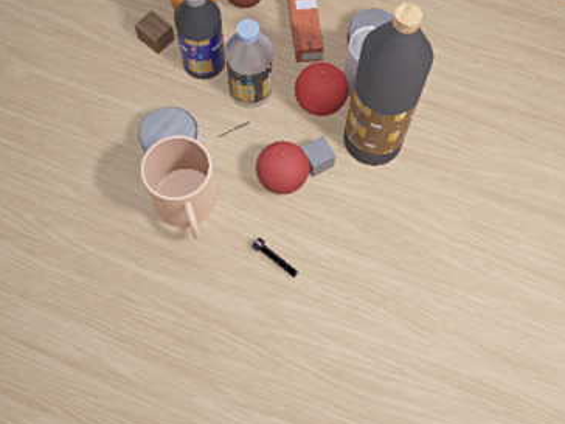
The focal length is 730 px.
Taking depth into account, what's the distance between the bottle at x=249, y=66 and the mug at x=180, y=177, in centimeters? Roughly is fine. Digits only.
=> 19
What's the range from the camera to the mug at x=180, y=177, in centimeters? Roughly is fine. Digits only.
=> 104
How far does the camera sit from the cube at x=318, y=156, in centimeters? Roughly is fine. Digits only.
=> 102
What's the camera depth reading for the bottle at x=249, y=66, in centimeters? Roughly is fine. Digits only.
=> 98
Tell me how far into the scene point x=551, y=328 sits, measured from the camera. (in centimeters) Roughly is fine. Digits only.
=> 98
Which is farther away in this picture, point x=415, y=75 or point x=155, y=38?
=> point x=155, y=38
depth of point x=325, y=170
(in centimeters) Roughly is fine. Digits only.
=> 105
